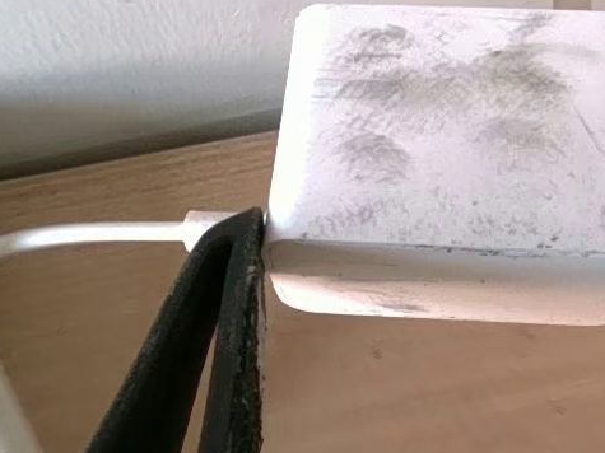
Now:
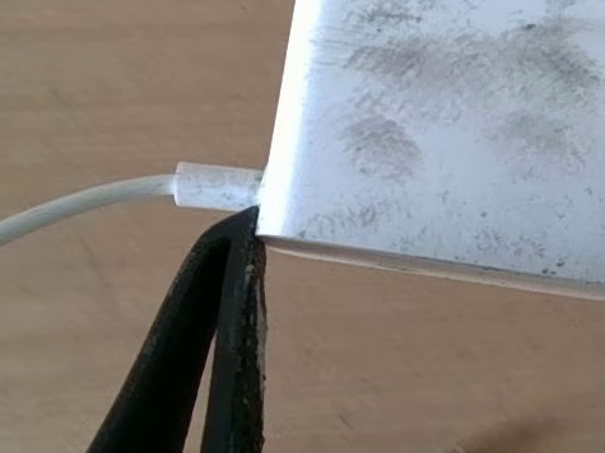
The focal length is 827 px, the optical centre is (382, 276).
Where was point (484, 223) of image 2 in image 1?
moved
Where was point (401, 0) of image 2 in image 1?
moved
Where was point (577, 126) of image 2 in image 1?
moved
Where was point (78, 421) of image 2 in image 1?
out of view
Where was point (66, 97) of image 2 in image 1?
out of view
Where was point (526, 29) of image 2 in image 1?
moved
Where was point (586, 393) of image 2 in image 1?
out of view
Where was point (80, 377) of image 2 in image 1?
out of view
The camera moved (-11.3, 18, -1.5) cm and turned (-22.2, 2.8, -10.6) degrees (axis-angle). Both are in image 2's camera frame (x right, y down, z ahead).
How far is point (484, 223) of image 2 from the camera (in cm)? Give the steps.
In image 1: it moved, so can't triangulate
Depth by eye: about 11.5 cm
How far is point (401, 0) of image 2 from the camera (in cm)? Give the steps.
In image 1: it moved, so can't triangulate
Depth by eye: about 12.0 cm
